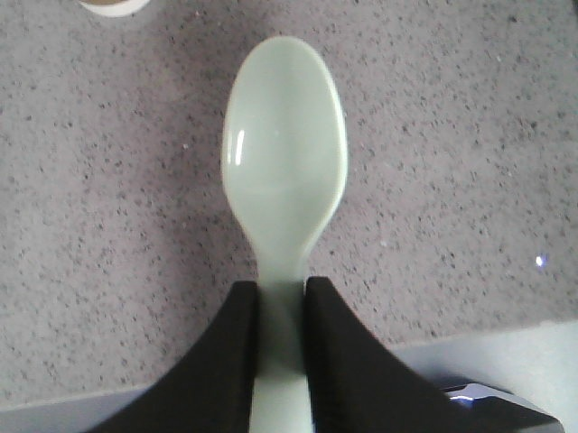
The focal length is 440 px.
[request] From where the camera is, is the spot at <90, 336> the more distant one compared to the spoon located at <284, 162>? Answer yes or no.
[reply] yes
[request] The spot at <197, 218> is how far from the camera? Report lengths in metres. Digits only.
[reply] 0.277
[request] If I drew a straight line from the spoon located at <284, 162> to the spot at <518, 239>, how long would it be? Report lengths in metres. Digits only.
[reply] 0.216
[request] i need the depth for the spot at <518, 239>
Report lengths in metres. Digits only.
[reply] 0.277
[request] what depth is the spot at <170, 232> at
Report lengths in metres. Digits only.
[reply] 0.275
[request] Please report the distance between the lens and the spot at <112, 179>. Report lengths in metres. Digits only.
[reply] 0.277
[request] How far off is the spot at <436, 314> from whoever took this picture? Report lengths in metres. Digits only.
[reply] 0.271
